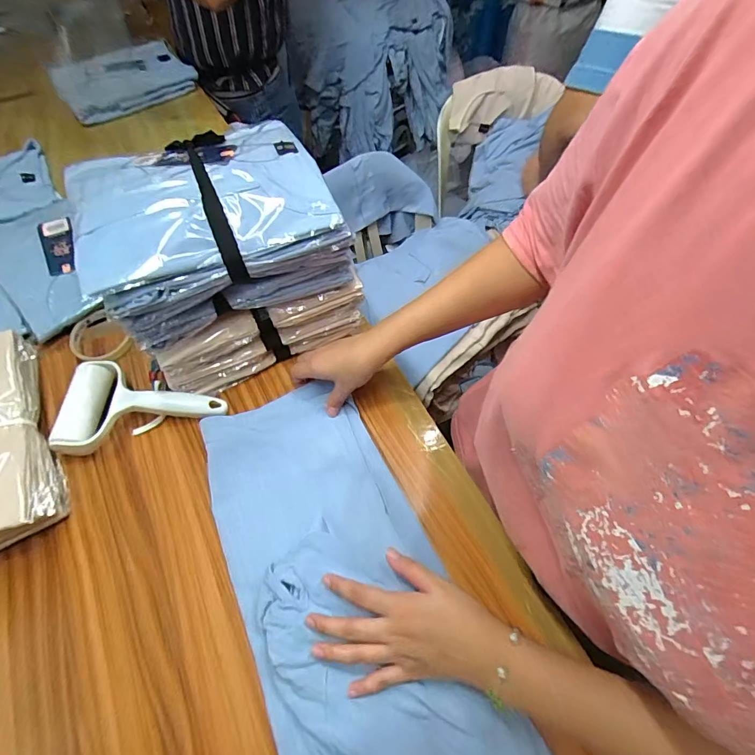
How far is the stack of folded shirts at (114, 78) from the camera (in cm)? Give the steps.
Edge pixels: (61, 99), (189, 65)
True span ≈ 28.8 cm
Apparent span = √((189 - 61)² + (99 - 65)²) = 132 px
Focal length ≈ 420 px
Distance from the camera = focal length × true span / apparent span = 420 × 28.8 / 132 = 91.6 cm
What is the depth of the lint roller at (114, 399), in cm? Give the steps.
Edge pixels: (52, 450), (224, 400)
True span ≈ 21.6 cm
Apparent span = √((224 - 52)² + (450 - 400)²) = 179 px
Distance from the camera = focal length × true span / apparent span = 420 × 21.6 / 179 = 50.7 cm
